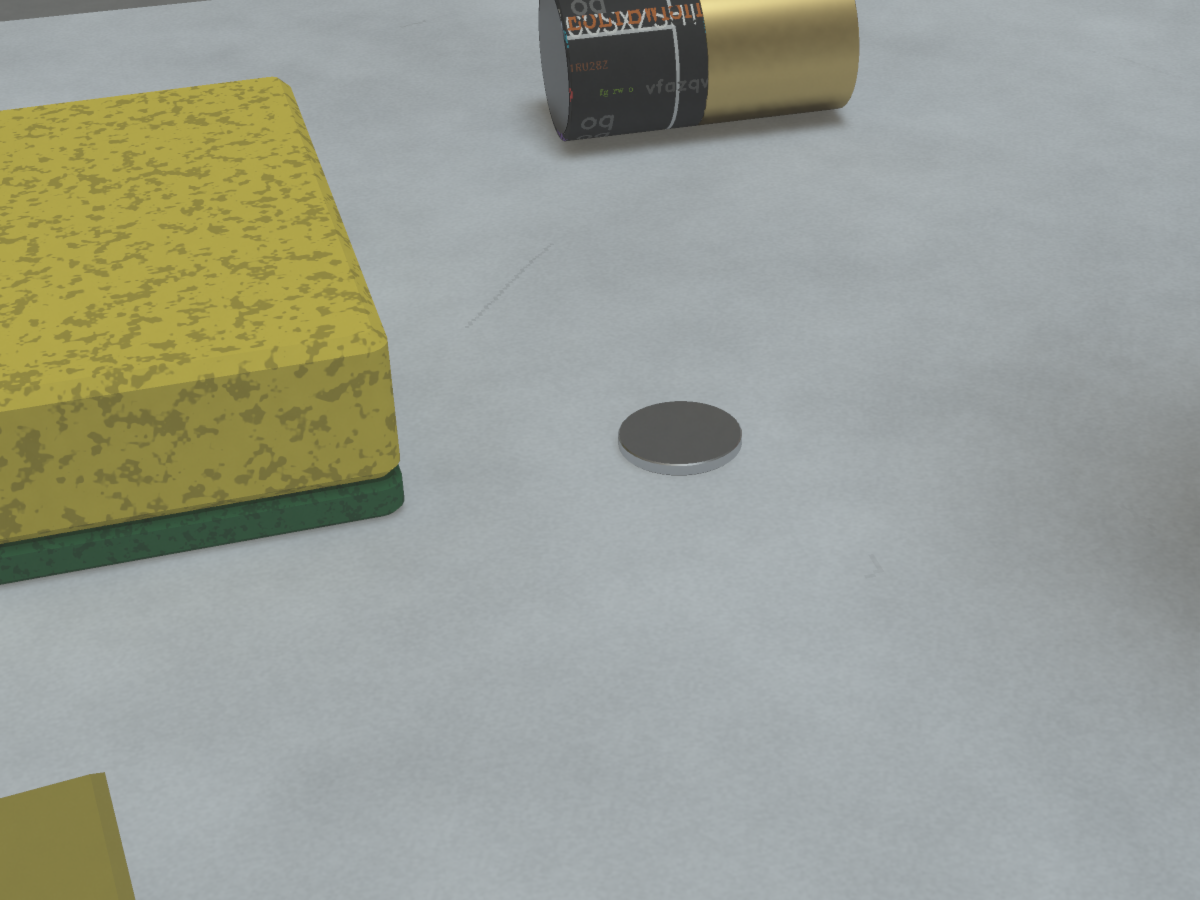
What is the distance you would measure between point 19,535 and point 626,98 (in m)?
0.167

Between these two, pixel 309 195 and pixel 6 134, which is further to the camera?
pixel 6 134

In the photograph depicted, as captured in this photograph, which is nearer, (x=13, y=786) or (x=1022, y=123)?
(x=13, y=786)

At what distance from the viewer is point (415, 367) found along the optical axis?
0.987 feet

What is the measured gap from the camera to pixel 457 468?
0.898 feet

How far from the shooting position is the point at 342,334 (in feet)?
0.816

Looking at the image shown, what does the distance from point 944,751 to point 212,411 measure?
0.106 metres

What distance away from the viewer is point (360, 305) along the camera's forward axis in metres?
0.256

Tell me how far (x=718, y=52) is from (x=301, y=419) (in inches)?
6.01

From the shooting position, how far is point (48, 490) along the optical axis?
245mm

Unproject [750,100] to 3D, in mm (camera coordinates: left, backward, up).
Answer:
(-31, -374, 72)

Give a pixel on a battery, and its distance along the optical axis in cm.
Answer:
(692,61), 36.5 cm

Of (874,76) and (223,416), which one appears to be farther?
(874,76)

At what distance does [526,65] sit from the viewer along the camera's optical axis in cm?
42.2

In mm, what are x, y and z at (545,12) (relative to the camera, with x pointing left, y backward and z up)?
(11, -376, 91)

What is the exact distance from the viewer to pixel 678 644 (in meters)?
0.235

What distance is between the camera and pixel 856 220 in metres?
0.344

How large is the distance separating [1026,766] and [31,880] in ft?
0.368
